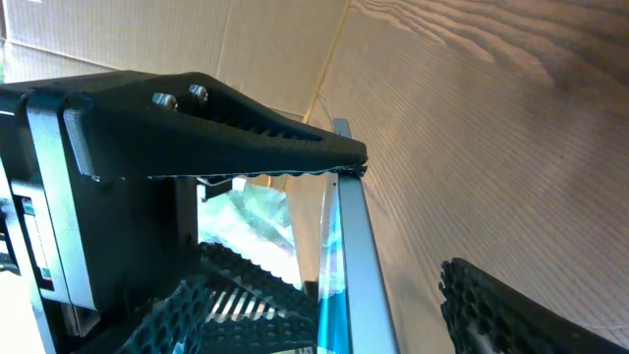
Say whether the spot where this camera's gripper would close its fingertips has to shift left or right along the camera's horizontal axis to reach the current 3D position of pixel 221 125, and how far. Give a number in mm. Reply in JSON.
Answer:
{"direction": "left", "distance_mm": 24}

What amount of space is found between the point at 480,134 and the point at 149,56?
62.3 centimetres

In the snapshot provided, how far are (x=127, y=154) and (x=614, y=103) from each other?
23.0 centimetres

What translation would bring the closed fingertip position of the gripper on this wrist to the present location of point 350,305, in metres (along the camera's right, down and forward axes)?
(0.008, -0.008, -0.029)

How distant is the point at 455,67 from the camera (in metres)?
0.298

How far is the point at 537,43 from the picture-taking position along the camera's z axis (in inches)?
8.71

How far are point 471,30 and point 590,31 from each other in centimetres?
10.8

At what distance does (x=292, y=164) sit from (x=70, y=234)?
61 millimetres

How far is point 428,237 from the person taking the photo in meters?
0.288

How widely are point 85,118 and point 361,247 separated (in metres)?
0.069

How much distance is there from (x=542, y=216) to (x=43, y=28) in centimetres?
79.6

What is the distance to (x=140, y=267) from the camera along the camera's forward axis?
0.116 metres

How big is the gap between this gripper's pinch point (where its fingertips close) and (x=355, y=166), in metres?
0.040

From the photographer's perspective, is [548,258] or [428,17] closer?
[548,258]

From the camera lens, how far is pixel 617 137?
0.166 metres

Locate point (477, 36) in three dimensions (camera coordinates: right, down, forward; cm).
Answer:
(14.5, -12.1, 27.7)

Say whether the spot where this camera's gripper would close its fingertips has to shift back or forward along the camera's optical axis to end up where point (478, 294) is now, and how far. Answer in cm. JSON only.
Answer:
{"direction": "back", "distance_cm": 2.0}

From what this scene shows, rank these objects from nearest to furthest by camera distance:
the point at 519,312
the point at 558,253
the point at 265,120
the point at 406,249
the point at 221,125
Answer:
the point at 519,312 → the point at 221,125 → the point at 265,120 → the point at 558,253 → the point at 406,249

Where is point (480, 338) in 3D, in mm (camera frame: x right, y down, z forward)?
(42, 41, 80)

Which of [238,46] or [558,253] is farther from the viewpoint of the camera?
[238,46]

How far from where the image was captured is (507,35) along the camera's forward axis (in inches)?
9.70

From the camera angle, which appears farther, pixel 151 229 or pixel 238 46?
pixel 238 46

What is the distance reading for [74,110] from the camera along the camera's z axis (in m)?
0.069

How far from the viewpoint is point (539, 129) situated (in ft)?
0.681

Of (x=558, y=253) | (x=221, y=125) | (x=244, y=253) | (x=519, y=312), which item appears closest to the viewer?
(x=519, y=312)

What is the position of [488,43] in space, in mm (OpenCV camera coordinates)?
(148, -110, 264)

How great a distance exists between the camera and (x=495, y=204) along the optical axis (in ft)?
0.748
